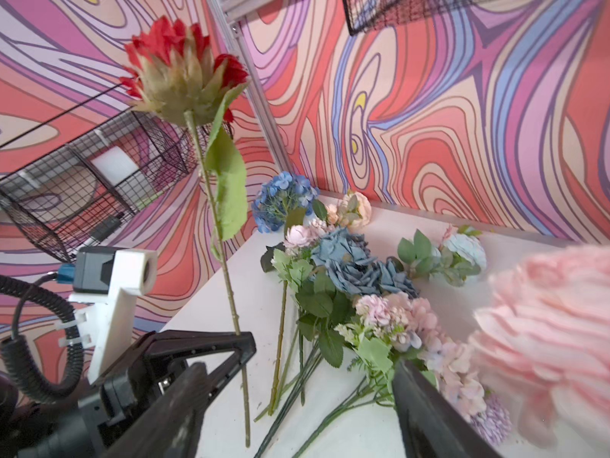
(1) does the pink bloom seen at (583,337) sit further than 4.2cm away from the lens
(yes/no)
(Use "null" if it's out of view.)
Solution: yes
(2) Distance of the spot at pixel (326,303) relative to the spot at pixel (485,64) (centimeters)?
Solution: 41.2cm
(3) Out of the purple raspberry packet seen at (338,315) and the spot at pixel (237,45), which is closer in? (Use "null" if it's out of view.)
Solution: null
(4) Which of the spot at pixel (470,200) and the spot at pixel (245,45) is at the front, depth-wise?
Solution: the spot at pixel (470,200)
(5) Locate the red flower and estimate the distance from the camera (centimeters). (Use "null" if it's out of view.)
Solution: (182,66), 16.1cm
